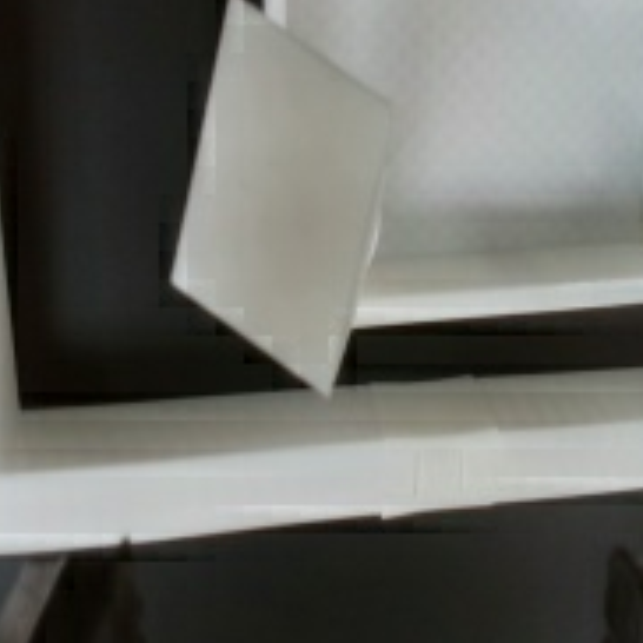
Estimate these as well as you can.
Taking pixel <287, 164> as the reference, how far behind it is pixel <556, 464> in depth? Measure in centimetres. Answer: Approx. 15.4 cm
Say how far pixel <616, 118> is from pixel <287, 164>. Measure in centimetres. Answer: Approx. 20.7 cm
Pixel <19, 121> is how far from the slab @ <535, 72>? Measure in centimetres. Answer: Approx. 20.9 cm
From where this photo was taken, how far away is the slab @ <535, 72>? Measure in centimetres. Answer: Approx. 23.7 cm
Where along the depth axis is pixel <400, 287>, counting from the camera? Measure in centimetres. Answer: Approx. 22.8 cm
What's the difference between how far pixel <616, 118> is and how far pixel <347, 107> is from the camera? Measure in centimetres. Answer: Approx. 15.2 cm
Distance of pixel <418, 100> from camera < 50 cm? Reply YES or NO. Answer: YES
